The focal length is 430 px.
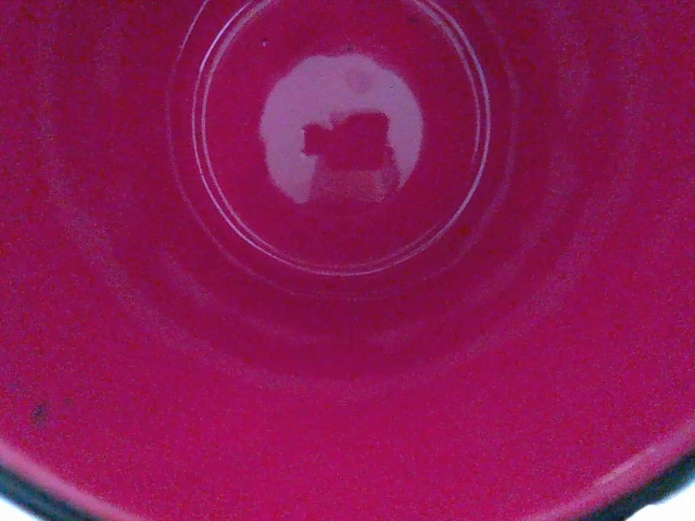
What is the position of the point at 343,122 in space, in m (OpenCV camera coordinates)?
(0.001, -0.039, 0.120)

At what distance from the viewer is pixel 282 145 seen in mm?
121

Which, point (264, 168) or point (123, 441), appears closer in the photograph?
point (123, 441)

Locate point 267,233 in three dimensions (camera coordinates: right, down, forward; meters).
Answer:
(-0.021, -0.008, 0.122)

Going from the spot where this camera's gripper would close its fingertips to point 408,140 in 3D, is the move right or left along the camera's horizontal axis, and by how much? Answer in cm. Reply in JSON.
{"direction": "right", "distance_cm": 1.8}

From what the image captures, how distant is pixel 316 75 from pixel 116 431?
0.101 m

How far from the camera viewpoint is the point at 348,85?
119 mm

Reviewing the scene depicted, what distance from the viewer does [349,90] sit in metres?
0.119

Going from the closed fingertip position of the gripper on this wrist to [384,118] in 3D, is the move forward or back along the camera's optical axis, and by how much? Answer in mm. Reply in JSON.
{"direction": "forward", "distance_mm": 27}

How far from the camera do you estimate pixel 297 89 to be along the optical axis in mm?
120

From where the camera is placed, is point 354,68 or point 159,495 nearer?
point 159,495

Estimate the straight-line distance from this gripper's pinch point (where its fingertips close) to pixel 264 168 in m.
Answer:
0.072

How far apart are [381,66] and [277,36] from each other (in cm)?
3.0

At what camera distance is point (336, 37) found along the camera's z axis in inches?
4.63

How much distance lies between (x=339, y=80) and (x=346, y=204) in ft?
0.114

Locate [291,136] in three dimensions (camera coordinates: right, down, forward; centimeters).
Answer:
(-1.4, -3.6, 12.1)

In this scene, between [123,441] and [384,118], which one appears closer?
[123,441]

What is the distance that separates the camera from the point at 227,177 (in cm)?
12.2

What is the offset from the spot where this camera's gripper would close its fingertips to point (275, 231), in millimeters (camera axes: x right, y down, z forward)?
(-20, -44, 30)

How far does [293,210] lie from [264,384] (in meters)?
0.060

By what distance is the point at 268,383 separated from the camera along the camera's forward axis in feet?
0.244

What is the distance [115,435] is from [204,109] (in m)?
0.093

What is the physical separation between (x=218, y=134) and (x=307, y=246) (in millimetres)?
41

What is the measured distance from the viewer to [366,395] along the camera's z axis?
7.3 centimetres

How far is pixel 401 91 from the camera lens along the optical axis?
0.392 ft
